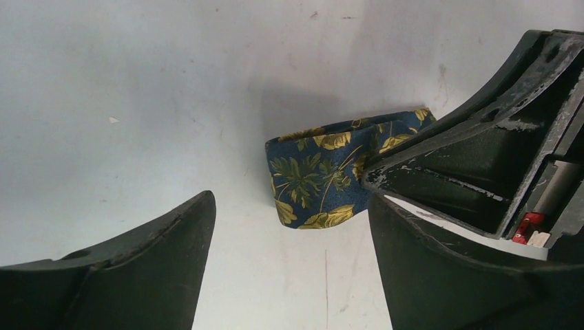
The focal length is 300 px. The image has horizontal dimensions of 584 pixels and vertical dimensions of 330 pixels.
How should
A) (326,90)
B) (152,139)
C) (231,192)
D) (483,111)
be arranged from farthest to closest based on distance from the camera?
1. (326,90)
2. (231,192)
3. (152,139)
4. (483,111)

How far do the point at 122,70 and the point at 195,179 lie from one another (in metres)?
0.076

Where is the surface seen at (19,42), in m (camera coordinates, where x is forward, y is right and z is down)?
(0.146, -0.136, -0.061)

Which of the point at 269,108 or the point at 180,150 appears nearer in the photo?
the point at 180,150

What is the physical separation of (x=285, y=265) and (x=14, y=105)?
0.625 feet

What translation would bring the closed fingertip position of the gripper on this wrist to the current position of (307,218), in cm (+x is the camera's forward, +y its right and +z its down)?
(2.3, 1.0, 1.3)

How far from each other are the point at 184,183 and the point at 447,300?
16.0 centimetres

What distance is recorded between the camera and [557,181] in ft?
0.442

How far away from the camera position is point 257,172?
21.2 cm

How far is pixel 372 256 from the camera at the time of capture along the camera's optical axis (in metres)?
0.273

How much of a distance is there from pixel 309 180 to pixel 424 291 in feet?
0.304

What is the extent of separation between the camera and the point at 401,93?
0.887ft

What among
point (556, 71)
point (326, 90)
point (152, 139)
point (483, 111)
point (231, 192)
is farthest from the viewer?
point (326, 90)

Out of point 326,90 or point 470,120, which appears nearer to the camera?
point 470,120

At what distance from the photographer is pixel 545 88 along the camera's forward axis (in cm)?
12.5

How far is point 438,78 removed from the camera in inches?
11.52

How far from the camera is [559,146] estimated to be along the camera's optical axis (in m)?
0.129

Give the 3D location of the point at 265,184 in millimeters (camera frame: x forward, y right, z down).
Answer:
(216, -21, 14)

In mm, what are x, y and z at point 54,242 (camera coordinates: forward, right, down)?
(160, -131, 42)

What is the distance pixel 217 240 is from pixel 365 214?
0.429ft

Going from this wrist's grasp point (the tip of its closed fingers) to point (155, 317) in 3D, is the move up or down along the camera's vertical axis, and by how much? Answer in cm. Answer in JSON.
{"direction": "down", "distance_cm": 2.7}

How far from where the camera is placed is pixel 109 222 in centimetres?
17.1

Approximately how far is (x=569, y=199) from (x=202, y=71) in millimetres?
206

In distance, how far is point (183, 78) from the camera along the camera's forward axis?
0.601 ft

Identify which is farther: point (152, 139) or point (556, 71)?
point (152, 139)

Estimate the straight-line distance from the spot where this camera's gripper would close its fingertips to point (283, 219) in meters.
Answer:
0.035

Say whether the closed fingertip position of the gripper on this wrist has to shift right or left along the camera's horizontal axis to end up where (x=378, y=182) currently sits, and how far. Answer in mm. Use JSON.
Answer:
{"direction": "right", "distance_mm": 54}
